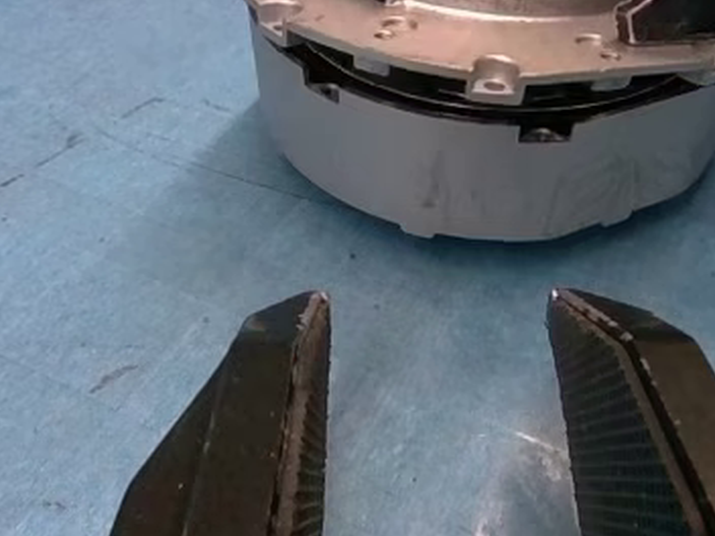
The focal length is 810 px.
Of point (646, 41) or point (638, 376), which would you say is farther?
point (646, 41)

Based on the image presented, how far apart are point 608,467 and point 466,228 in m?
0.059

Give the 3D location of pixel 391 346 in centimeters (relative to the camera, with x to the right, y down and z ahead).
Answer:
(0.5, 1.3, 12.8)

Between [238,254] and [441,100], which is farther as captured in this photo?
[238,254]

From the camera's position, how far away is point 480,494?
10.9cm

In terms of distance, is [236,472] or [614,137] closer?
[236,472]

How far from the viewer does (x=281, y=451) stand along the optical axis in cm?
6.7

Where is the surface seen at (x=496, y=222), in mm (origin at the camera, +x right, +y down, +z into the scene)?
(23, -7, 128)

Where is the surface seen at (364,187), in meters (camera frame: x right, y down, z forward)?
(0.001, -0.013, 0.134)

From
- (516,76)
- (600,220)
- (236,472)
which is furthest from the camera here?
(600,220)

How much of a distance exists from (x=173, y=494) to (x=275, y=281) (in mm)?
77

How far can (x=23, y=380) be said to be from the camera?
12.4 centimetres

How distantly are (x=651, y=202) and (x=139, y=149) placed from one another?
0.102 m

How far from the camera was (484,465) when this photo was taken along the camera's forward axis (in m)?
0.112

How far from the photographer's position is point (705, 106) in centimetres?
12.4

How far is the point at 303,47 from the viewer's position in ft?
0.424

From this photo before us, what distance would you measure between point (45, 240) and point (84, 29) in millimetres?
80

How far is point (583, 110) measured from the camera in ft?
0.384

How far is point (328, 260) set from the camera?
0.467 ft

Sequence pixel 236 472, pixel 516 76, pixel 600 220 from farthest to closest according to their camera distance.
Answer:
pixel 600 220 → pixel 516 76 → pixel 236 472

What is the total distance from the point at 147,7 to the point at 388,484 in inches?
6.09

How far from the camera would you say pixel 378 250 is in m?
0.144
